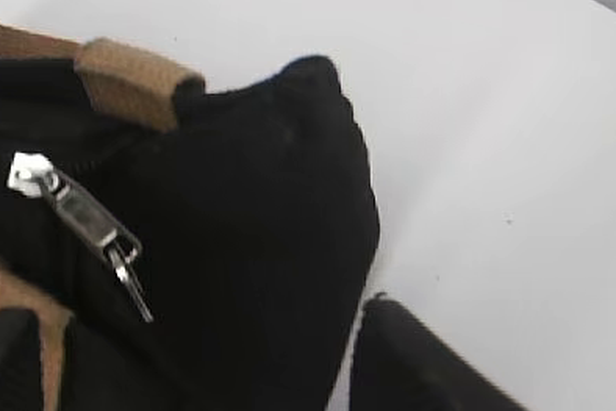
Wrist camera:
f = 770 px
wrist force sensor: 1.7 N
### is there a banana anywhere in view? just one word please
no

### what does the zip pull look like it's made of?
shiny metal

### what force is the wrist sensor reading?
1.7 N

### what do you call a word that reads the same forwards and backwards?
it's called a palindrome.

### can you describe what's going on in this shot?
a black fabric item with tan trim and a zip pull fills the left side of the view, resting on a plain pale surface. dark shapes, probably the gripper's fingers, poke in from the bottom corners. the rest of the surface is mostly empty apart from a few tiny specks.

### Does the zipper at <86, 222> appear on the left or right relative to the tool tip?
Left.

